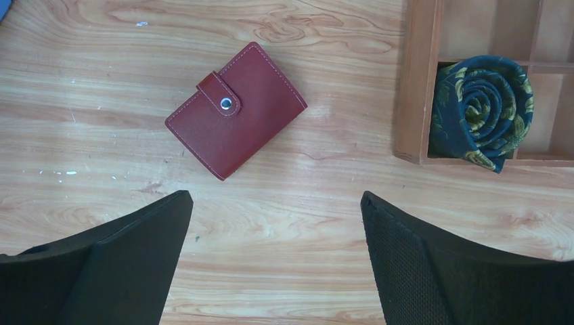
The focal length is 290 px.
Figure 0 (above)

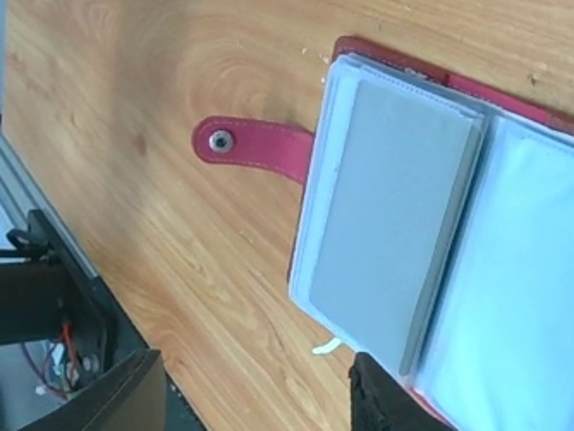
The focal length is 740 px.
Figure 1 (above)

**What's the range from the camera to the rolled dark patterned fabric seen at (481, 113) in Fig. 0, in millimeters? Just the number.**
254

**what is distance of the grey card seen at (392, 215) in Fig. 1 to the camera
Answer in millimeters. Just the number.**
239

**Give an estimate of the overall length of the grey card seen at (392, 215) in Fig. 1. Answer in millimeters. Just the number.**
89

